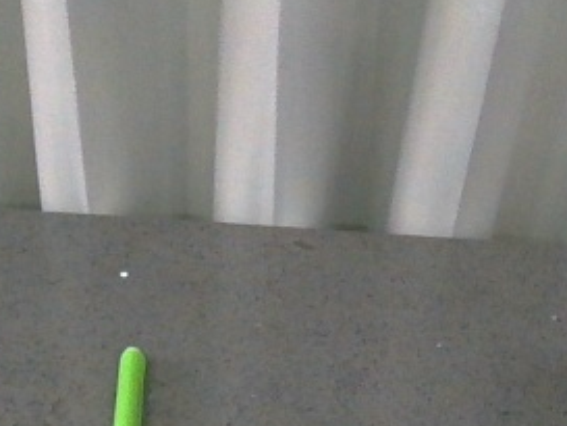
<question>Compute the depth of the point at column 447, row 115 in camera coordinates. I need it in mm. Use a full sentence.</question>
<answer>The point at column 447, row 115 is at a depth of 634 mm.</answer>
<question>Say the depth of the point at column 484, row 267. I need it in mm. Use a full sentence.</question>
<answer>The estimated depth of the point at column 484, row 267 from the camera is 661 mm.</answer>
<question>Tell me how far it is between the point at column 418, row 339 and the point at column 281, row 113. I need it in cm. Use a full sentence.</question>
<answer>The direct distance between the point at column 418, row 339 and the point at column 281, row 113 works out to 19.4 cm.</answer>
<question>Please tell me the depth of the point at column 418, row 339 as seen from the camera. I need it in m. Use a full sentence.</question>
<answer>The point at column 418, row 339 sits 0.571 m from the camera.</answer>
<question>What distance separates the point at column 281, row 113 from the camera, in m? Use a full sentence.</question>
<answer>Looking through the camera, the point at column 281, row 113 is about 0.624 m away.</answer>
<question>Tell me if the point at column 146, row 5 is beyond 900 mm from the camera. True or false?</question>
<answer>false</answer>
